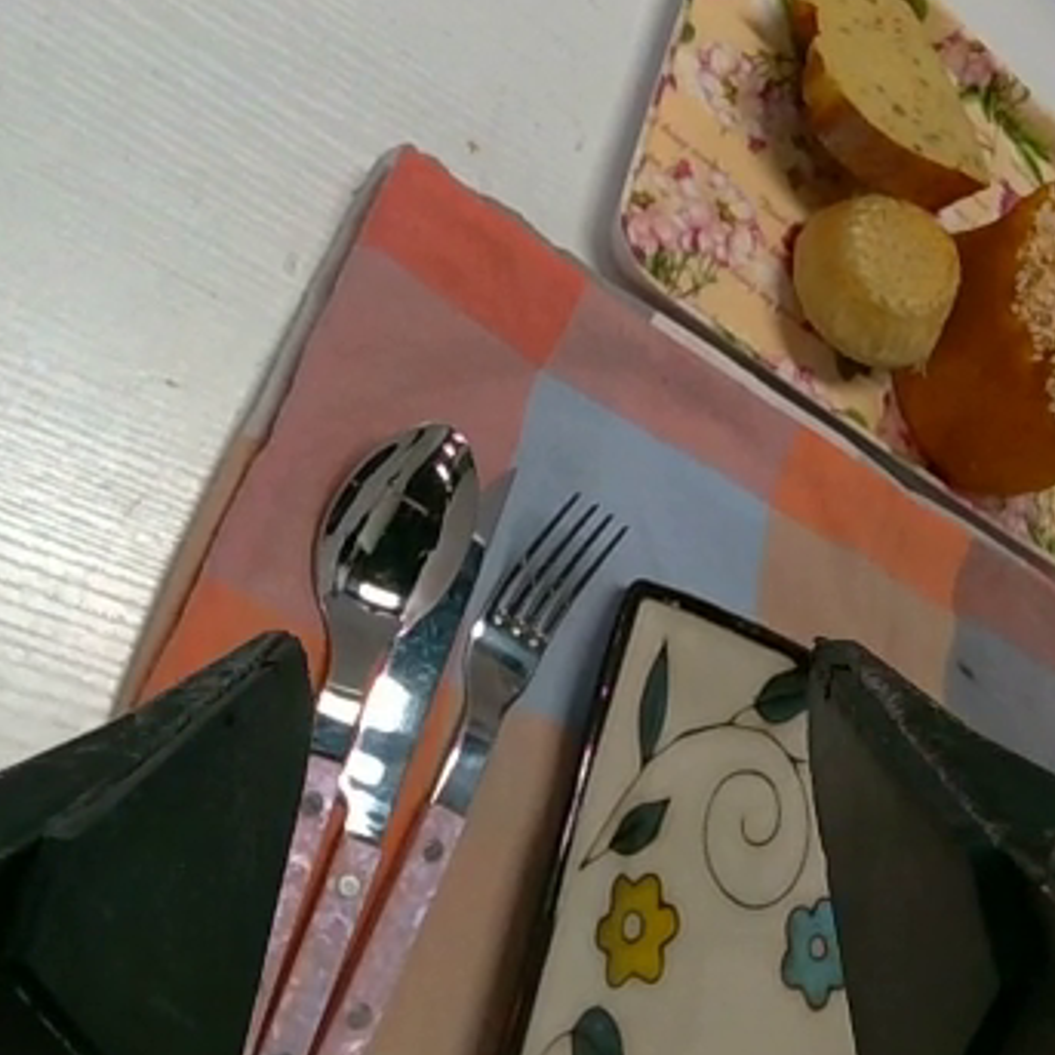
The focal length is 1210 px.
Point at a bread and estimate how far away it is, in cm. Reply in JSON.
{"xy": [871, 256], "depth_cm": 43.3}
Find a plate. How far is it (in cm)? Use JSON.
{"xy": [727, 176], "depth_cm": 44.8}
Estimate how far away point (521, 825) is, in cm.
35.4
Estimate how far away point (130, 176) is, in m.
0.32
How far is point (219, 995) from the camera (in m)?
0.11
